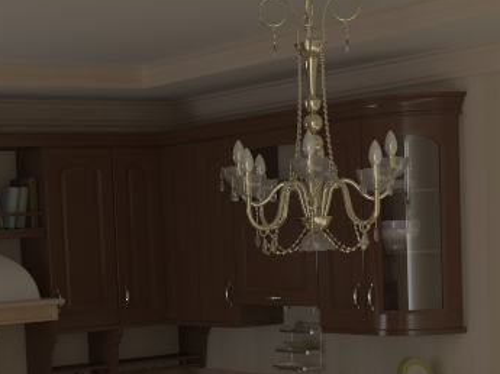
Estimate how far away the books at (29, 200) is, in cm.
659.6
